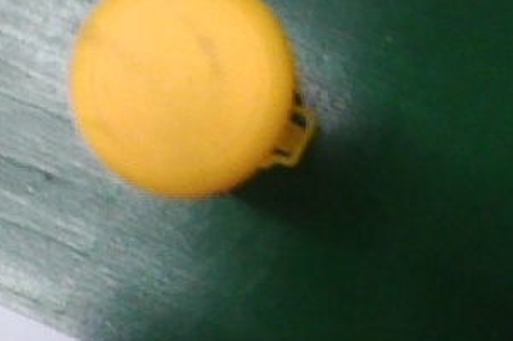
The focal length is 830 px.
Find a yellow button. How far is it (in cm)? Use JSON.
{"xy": [187, 104], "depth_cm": 10.4}
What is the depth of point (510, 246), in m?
0.21
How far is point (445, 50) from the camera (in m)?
0.21
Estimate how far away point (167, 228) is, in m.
0.21
